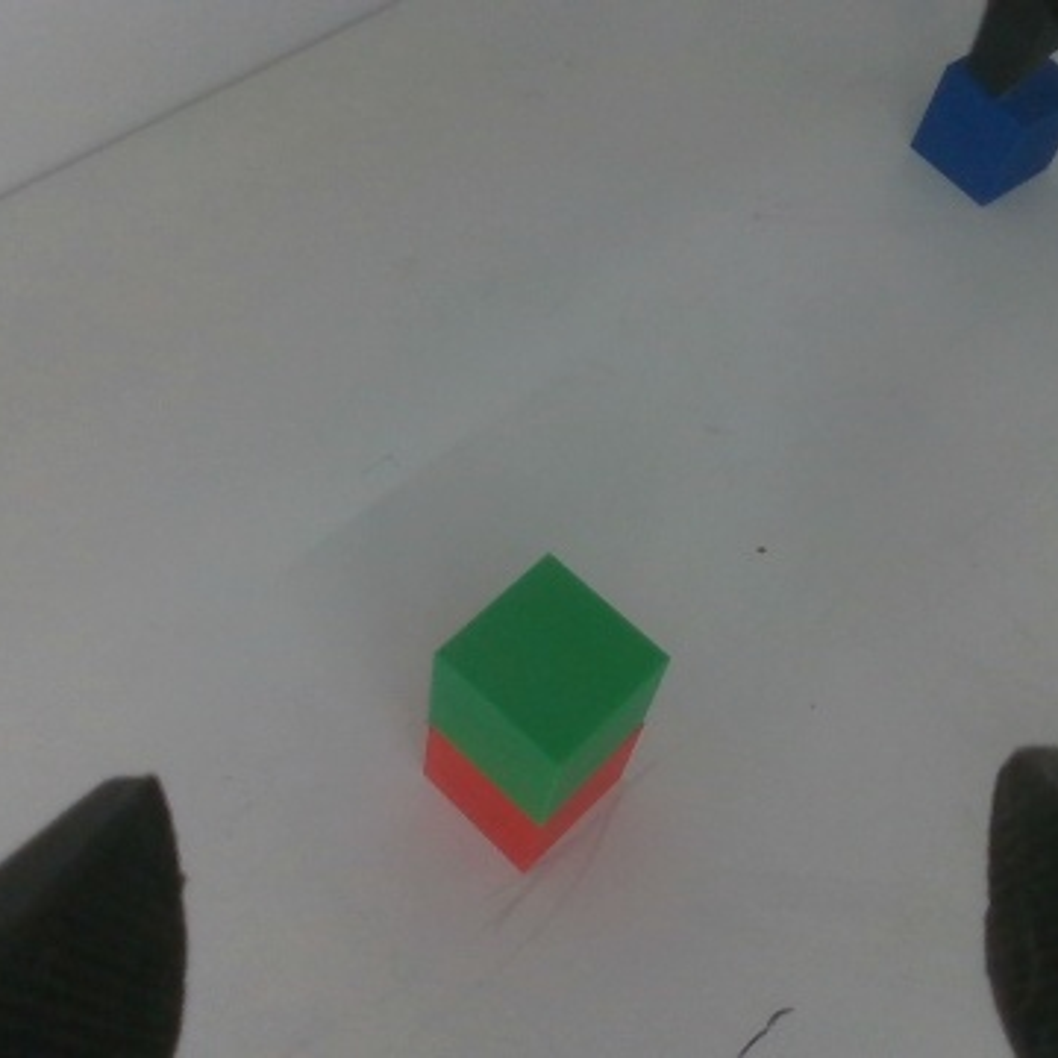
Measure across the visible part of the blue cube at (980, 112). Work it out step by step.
Real size ≈ 6.5 cm
Opposite edges: (938, 88), (1053, 154)
Size in the image = √((1053 − 938)² + (154 − 88)²) = 133 px
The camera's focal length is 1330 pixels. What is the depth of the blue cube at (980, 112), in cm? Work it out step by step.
Depth = focal length × real size ÷ size in the image = 1330 × 6.5 ÷ 133 = 65.0 cm
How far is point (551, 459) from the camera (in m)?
0.56
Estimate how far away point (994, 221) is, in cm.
65.7
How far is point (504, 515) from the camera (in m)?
0.55
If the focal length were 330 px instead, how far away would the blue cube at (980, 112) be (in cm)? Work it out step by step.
Depth = focal length × real size ÷ size in the image = 330 × 6.5 ÷ 133 = 16.1 cm
